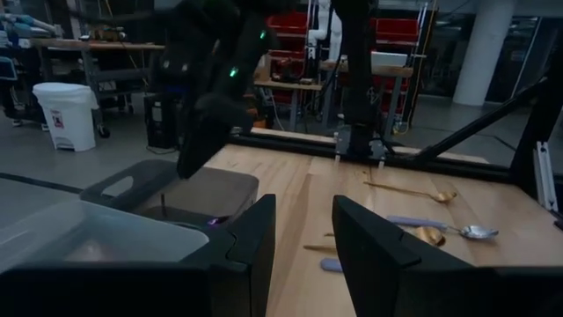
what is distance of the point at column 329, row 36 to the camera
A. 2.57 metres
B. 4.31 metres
A
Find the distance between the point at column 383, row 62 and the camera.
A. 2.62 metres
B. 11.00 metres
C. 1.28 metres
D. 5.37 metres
A
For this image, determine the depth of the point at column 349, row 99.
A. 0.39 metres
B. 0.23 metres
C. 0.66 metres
C
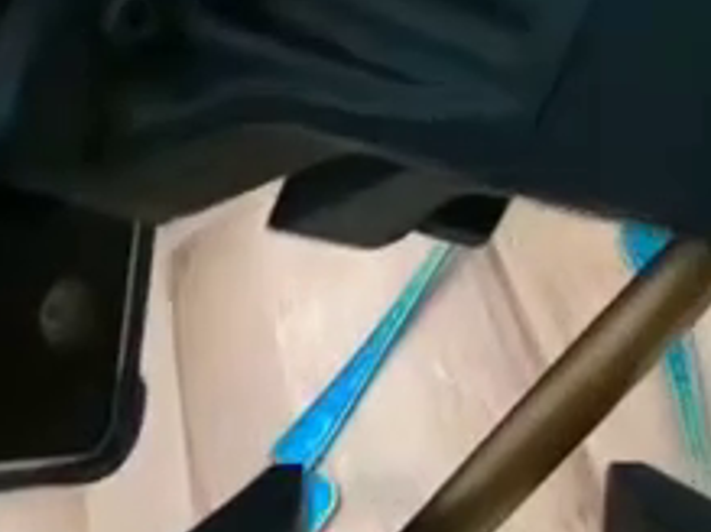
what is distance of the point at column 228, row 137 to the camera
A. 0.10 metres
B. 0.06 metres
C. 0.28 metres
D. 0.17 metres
A
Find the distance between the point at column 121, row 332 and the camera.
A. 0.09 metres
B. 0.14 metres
B
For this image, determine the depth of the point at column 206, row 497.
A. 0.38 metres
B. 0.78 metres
A
